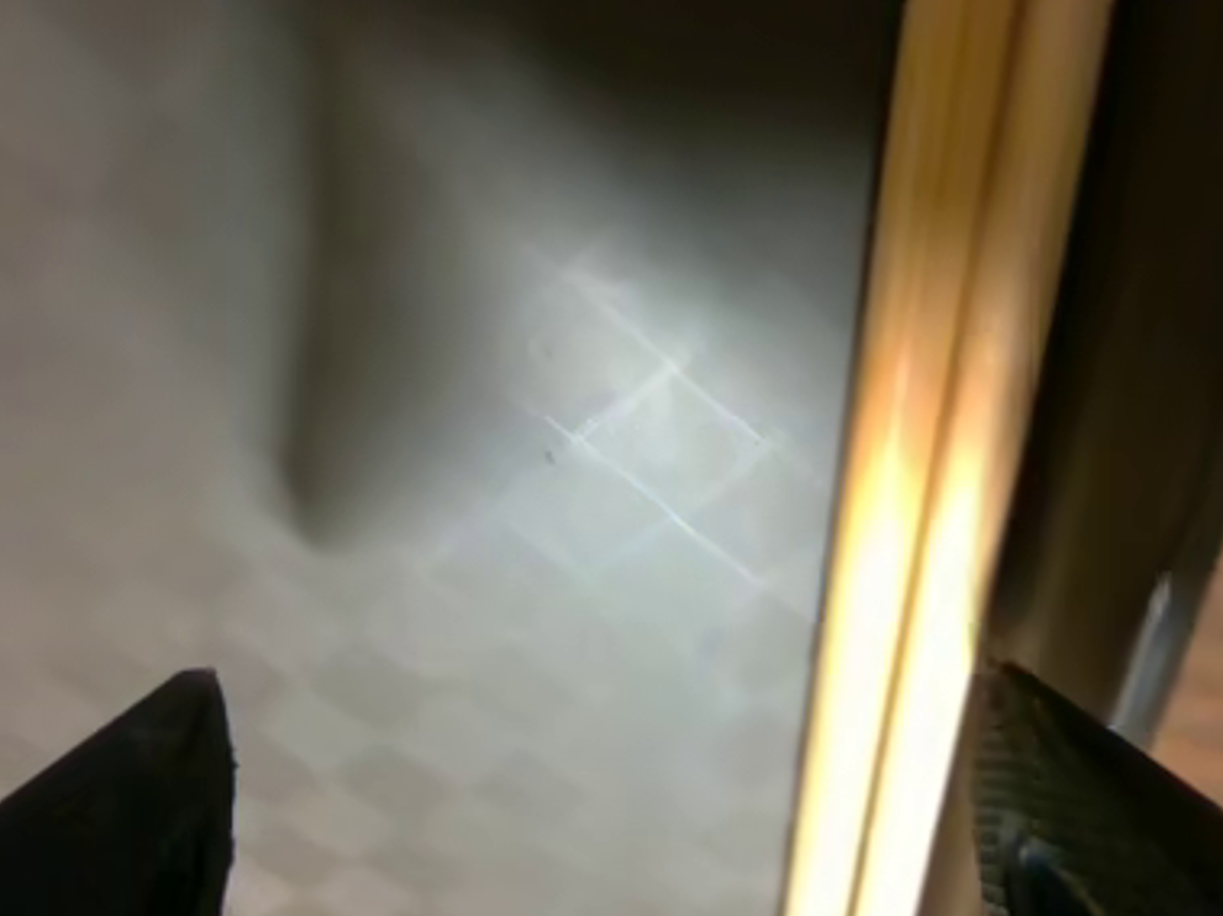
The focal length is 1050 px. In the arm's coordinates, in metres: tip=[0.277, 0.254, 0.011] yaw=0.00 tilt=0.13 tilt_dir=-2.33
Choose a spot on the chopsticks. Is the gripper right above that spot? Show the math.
Chopsticks: pixel (960, 378)
Going straight down, the gripper lands at: (626, 599)
Offset right in the image ≈ 0.029 m
Offset up in the image ≈ 0.032 m
Image right, in the arm's axes = (cos(yaw), sin(yaw)) = (cos(0.00), sin(0.00)) = (1.000, 0.000)
Image up, in the arm's axes = (-sin(yaw), cos(yaw)) = (0.000, 1.000)
Move = offset right · image right + offset up · image up = 0.029 · (1.000, 0.000) + 0.032 · (0.000, 1.000) = (0.029, 0.032) m
Target = tip + move = (0.277, 0.254) + (0.029, 0.032) = (0.306, 0.286) m
Distance to move = √(0.029² + 0.032²) = 0.043 m
Lined up (within 0.02 m)? 0.043 ≥ 0.02, so no
